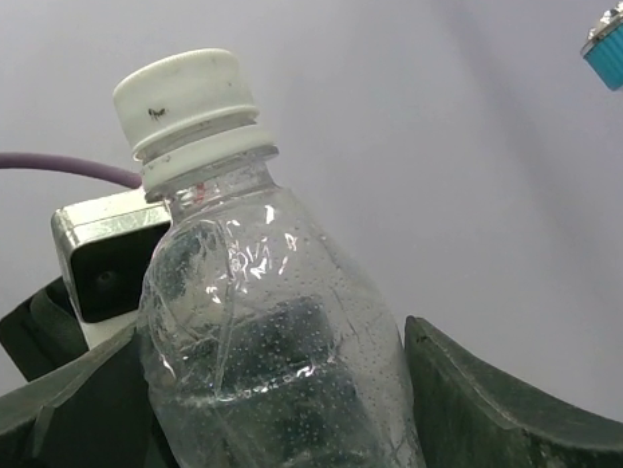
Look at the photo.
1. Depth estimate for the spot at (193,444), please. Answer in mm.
Maybe 114 millimeters.
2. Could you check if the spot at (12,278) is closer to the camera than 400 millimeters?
no
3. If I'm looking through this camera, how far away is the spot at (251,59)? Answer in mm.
Looks like 556 millimeters.
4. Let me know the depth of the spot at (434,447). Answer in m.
Approximately 0.12 meters.
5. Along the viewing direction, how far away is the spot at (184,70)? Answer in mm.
Close to 121 millimeters.
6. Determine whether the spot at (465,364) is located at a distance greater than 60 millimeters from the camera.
yes
